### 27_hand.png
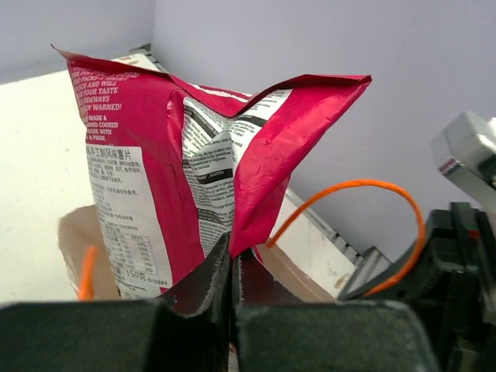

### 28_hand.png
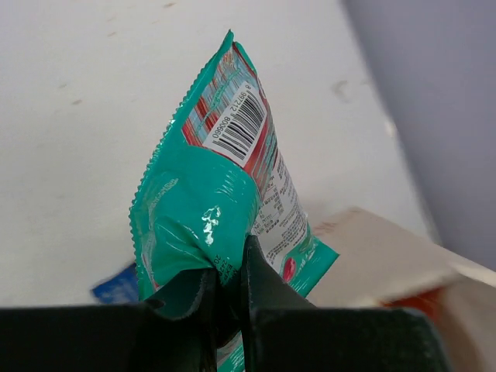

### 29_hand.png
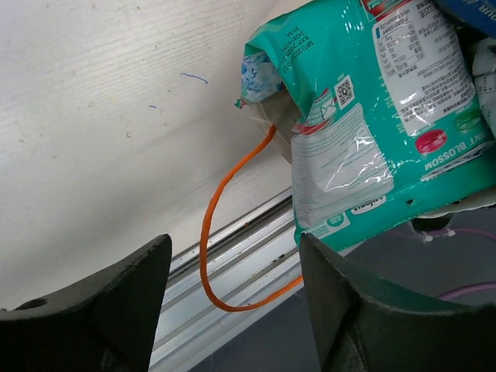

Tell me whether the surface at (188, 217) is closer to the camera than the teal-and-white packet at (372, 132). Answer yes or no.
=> No
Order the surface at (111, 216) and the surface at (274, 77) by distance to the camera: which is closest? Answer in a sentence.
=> Between the surface at (111, 216) and the surface at (274, 77), the lens is nearest to the surface at (274, 77).
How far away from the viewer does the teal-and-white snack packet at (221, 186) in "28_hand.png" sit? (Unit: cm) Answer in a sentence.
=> The camera depth at the teal-and-white snack packet at (221, 186) in "28_hand.png" is 11.3 cm.
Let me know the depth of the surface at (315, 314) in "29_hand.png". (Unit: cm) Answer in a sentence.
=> The camera is separated from the surface at (315, 314) in "29_hand.png" by 11.6 cm.
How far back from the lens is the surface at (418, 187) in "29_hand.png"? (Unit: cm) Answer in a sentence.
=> The picture puts the surface at (418, 187) in "29_hand.png" at a depth of 16.7 cm.
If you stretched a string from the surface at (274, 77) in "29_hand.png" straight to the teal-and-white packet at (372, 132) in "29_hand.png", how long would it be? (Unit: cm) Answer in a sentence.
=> From the surface at (274, 77) in "29_hand.png" to the teal-and-white packet at (372, 132) in "29_hand.png" it is 6.0 cm.
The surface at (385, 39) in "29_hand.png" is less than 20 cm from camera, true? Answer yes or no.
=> Yes
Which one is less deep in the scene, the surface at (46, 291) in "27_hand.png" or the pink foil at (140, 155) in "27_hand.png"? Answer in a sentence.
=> Of the two, the surface at (46, 291) in "27_hand.png" and the pink foil at (140, 155) in "27_hand.png", the one nearest the camera is the pink foil at (140, 155) in "27_hand.png".
